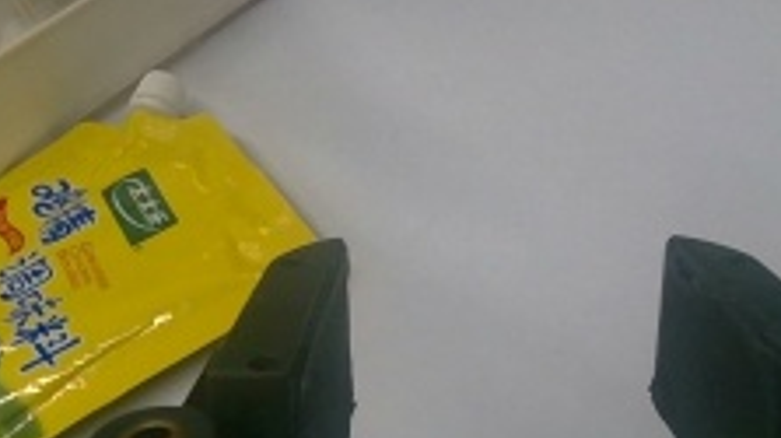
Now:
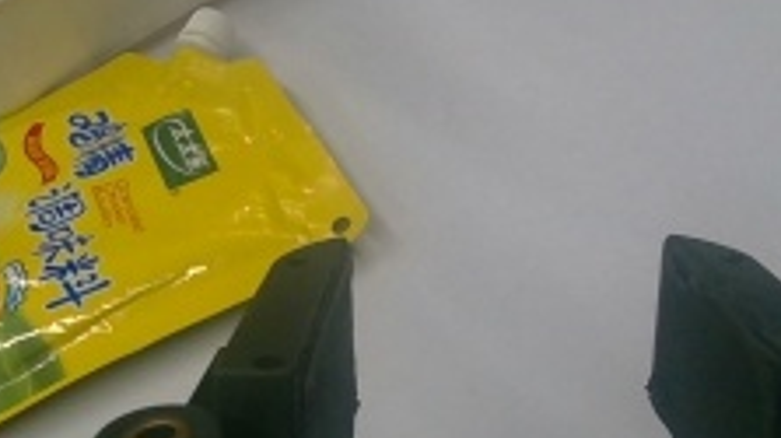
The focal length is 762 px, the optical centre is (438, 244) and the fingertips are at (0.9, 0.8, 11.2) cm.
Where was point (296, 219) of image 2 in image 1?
[254, 260]
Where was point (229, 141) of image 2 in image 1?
[186, 194]
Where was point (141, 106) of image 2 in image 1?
[100, 171]
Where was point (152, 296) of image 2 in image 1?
[122, 347]
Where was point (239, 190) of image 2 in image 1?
[199, 239]
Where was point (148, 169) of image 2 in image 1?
[110, 229]
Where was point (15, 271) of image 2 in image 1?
out of view
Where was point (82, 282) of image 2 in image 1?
[53, 342]
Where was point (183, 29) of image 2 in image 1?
[135, 93]
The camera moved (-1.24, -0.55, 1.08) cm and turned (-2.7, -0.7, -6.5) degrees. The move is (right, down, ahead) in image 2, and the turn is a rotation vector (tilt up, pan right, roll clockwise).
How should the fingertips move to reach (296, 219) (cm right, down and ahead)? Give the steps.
Same point in image 1: (254, 260)
Lens distortion: small
With the camera's turn undone = (254, 260) rotated by (2.7, 0.7, 6.5) degrees = (265, 204)
Shift in x = 265 - 296 = -31 px
Pixels from centre = 265 - 438 = -173 px
Depth = (focal length · move right - pixels from centre · move ahead) / shift = (762 · (-1.24) - (-173) · 1.08) / (-31) = (-944.88 - (-186.84)) / (-31) = -758.04 / (-31) = 24.5 cm
Right of the camera = (x - centre x) · depth / focal length = (296 - 438) · 24.5 / 762 = -4.6 cm
Down from the camera = (y - centre y) · depth / focal length = (219 - 244) · 24.5 / 762 = -0.8 cm
From the fingertips = (right, down, depth) - fingertips = (-4.6, -0.8, 24.5) - (0.9, 0.8, 11.2) = (-5.5, -1.6, 13.3) cm
Between the fingers? no
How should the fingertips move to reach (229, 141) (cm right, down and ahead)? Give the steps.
Same point in image 1: (186, 194)
Lens distortion: small
With the camera's turn undone = (186, 194) rotated by (2.7, 0.7, 6.5) degrees = (204, 130)
Shift in x = 204 - 229 = -25 px
Pixels from centre = 204 - 438 = -234 px
Depth = (focal length · move right - pixels from centre · move ahead) / shift = (762 · (-1.24) - (-234) · 1.08) / (-25) = (-944.88 - (-252.72)) / (-25) = -692.16 / (-25) = 27.7 cm
Right of the camera = (x - centre x) · depth / focal length = (229 - 438) · 27.7 / 762 = -7.6 cm
Down from the camera = (y - centre y) · depth / focal length = (141 - 244) · 27.7 / 762 = -3.7 cm
From the fingertips = (right, down, depth) - fingertips = (-7.6, -3.7, 27.7) - (0.9, 0.8, 11.2) = (-8.5, -4.5, 16.5) cm
Between the fingers? no
